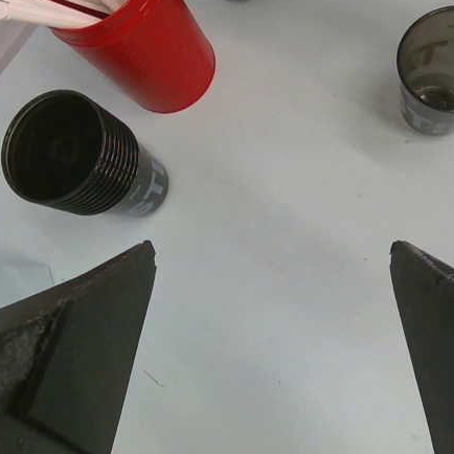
Imagine wiping the image blank with a sideways stroke beginning at the left border. Does the red cup vanish ahead of the centre point?
Options: yes | no
Answer: yes
Suppose a hand presses on the camera-view right side of the red cup and shoves it sideways; will the red cup go away from the gripper or toward the gripper?
Options: away from the gripper | toward the gripper
Answer: away from the gripper
